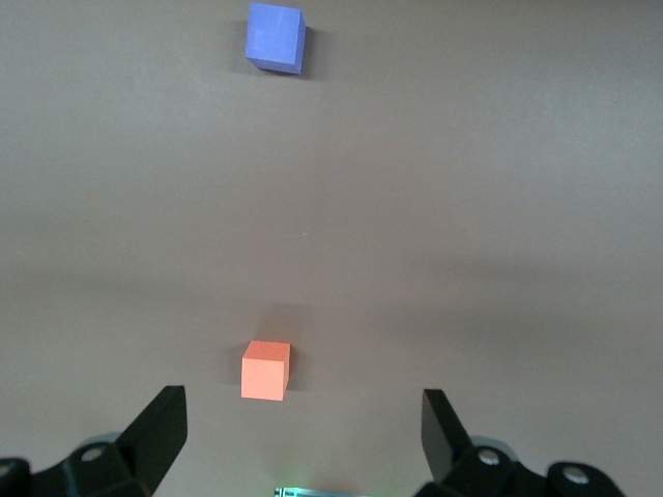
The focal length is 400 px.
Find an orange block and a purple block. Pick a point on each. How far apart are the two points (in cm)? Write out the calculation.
Orange block: pixel (265, 370), depth ≈ 57.1 cm
Purple block: pixel (276, 37), depth ≈ 46.4 cm
Gap across the image ≈ 42.0 cm
Depth gap = 57.1 - 46.4 = 10.7 cm
Total distance = sqrt(gap across the image^2 + depth gap^2) = sqrt(42.0^2 + 10.7^2) = 43.3 cm
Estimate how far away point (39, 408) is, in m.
0.660
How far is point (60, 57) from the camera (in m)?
0.530
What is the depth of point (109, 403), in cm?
65.5
